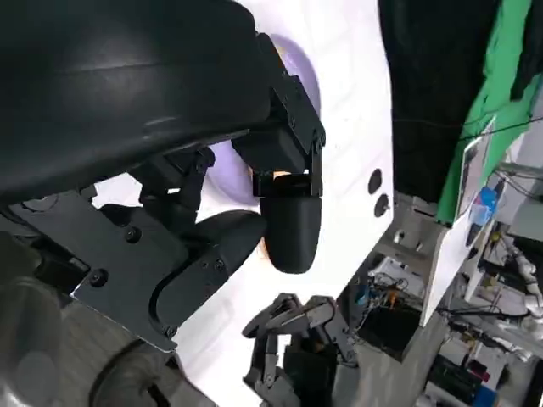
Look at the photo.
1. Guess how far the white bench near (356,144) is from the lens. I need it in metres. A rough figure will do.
Its depth is about 0.61 m.
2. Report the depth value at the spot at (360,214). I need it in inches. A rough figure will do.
Somewhere near 28 in.
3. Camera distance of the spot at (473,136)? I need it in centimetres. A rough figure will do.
The camera is 85 cm from the spot at (473,136).
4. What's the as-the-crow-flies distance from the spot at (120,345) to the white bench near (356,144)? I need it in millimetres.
Approximately 1136 mm.
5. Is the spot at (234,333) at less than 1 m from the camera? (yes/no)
Yes.
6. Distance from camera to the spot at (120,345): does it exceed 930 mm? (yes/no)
Yes.
